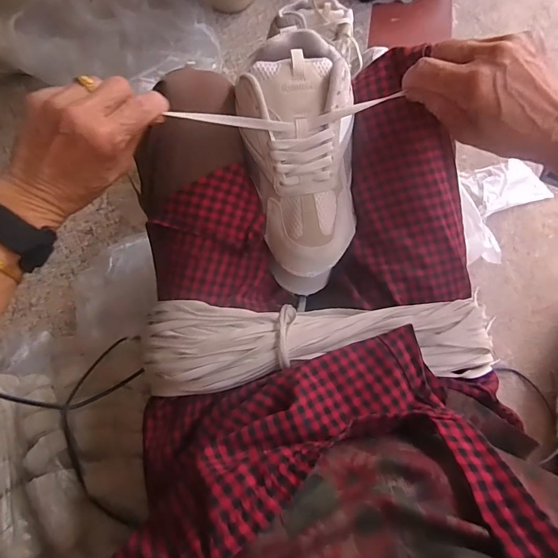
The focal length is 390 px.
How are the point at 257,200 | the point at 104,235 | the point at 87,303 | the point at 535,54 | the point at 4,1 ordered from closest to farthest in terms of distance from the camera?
the point at 535,54 → the point at 257,200 → the point at 87,303 → the point at 104,235 → the point at 4,1

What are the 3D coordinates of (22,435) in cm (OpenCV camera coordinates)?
(-38.2, 23.3, 58.7)

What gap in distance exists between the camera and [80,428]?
0.572 meters

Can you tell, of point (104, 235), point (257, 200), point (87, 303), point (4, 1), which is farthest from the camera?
point (4, 1)

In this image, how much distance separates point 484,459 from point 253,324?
0.207 meters

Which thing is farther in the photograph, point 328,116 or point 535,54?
point 328,116

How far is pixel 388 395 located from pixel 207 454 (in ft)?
0.472

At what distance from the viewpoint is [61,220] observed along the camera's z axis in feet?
1.010

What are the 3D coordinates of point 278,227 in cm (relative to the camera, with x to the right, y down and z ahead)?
(0.0, -4.9, 36.7)

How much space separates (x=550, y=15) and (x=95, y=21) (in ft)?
4.018

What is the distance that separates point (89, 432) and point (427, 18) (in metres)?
1.223

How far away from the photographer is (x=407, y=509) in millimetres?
212

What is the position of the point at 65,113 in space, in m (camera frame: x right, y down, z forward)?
(-0.148, -0.115, 0.272)

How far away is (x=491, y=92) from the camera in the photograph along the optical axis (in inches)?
10.67

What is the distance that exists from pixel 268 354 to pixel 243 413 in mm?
57

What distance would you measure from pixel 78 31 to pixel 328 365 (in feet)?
3.630

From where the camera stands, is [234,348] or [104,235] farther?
[104,235]

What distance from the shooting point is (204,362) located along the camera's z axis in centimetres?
35.8

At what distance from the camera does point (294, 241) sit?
0.355 metres

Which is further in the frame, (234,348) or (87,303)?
(87,303)

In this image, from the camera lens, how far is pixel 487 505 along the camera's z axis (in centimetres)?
21.5

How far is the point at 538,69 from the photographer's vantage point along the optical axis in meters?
0.271

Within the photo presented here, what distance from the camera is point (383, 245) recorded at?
1.203 feet
